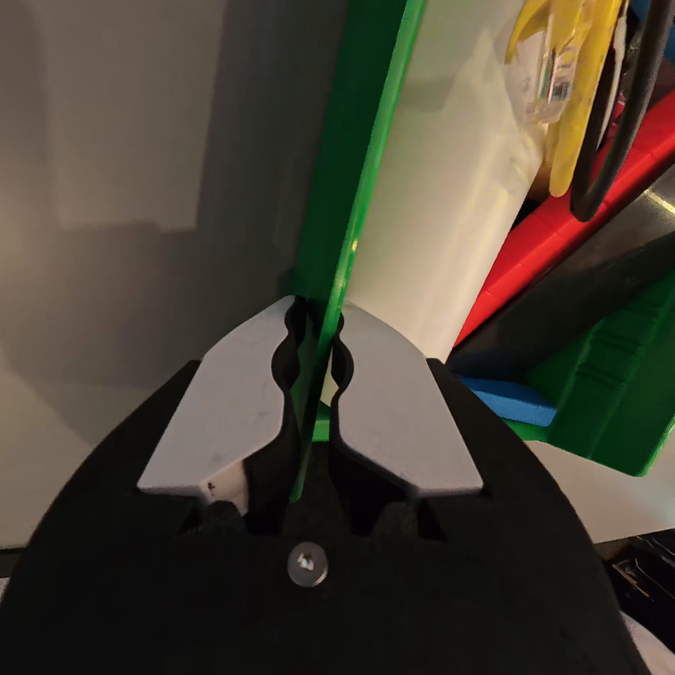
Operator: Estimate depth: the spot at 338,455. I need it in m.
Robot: 0.073 m
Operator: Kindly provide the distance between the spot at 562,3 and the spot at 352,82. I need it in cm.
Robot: 6.1 cm
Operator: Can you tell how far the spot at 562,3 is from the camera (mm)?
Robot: 82 mm
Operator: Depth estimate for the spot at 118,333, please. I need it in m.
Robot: 0.171 m
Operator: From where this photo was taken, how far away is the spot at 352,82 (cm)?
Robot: 11.7 cm
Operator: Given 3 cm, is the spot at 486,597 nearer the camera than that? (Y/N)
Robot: N
